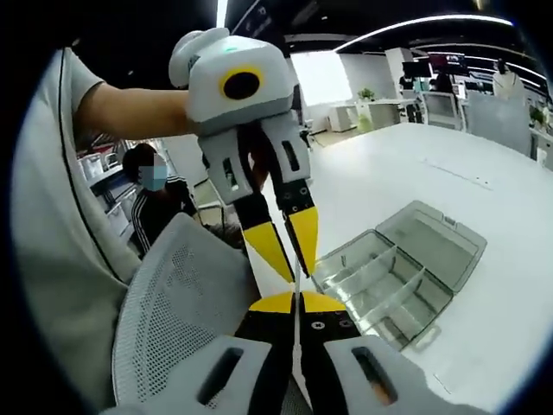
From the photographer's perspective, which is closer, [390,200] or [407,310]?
[407,310]

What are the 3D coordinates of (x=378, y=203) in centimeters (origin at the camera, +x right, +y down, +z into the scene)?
(19.7, -1.5, 37.5)

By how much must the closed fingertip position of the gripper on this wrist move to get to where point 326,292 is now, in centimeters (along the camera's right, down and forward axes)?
(3.0, 3.7, 6.0)

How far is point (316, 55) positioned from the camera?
3.564 m

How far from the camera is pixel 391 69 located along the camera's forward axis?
3.805 meters

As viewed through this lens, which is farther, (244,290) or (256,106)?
(244,290)

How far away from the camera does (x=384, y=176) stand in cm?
46.3

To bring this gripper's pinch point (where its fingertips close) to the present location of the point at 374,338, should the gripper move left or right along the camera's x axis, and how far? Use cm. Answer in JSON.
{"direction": "right", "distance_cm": 2.2}

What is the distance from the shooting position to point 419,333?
111 millimetres

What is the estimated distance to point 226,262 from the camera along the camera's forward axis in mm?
309

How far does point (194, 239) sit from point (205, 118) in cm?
23.1

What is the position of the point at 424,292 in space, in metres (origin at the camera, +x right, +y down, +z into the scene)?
(0.174, 0.106, 0.170)

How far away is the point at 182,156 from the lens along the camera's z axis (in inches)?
144.50

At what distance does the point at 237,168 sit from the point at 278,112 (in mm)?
55

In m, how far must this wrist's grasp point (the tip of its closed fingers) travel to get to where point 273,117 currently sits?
0.133

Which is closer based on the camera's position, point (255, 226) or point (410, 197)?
point (255, 226)

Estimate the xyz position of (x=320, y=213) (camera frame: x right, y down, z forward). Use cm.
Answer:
(6.9, 0.9, 41.4)

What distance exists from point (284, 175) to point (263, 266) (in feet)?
0.785

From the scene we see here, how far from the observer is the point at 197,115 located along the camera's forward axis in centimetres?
10.0

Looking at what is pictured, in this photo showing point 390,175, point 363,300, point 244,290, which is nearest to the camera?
point 363,300

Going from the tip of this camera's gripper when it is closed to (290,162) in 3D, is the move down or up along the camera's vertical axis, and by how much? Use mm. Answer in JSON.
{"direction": "up", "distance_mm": 91}

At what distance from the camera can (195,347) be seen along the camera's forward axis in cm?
15.0

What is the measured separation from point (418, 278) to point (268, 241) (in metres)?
0.184

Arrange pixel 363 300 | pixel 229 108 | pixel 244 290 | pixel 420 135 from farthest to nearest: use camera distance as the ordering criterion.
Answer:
pixel 420 135 > pixel 244 290 > pixel 363 300 > pixel 229 108

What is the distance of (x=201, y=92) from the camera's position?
85 millimetres

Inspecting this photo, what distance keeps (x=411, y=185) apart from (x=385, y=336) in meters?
0.369

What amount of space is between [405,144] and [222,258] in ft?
2.558
